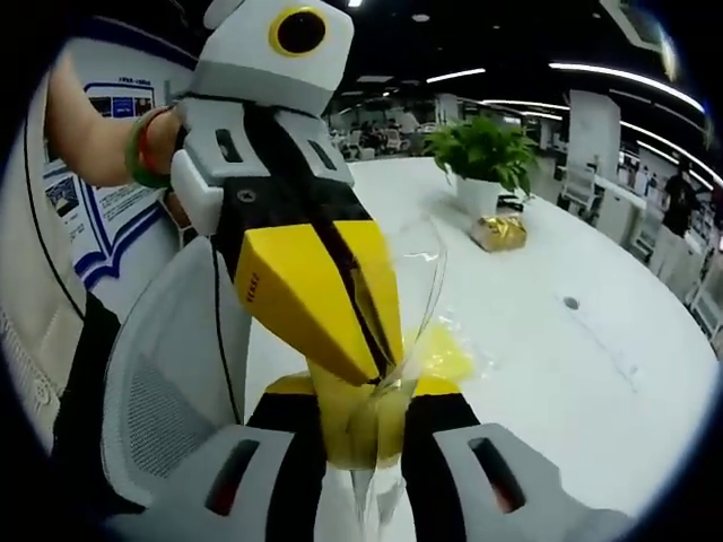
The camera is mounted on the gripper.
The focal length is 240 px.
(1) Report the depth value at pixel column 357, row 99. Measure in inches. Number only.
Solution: 189
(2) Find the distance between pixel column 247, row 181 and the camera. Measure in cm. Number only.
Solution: 6
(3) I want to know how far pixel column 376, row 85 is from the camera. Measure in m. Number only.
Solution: 4.52
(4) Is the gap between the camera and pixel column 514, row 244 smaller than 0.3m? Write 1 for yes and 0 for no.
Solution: 0
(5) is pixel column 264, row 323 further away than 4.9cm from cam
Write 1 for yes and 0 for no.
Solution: 1
